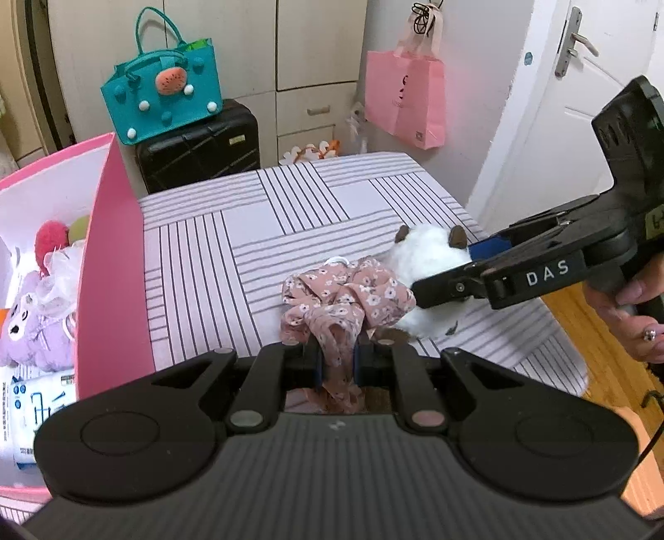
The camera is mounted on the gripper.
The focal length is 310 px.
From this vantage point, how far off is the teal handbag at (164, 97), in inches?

24.3 in, roughly.

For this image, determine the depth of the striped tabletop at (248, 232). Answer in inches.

Depth: 11.9 in.

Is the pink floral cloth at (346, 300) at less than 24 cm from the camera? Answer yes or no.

yes

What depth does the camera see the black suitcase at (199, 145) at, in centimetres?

Around 73.5 cm.

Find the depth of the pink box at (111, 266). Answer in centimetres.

16.8 cm or so.

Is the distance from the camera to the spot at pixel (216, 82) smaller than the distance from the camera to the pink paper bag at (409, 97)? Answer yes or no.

yes

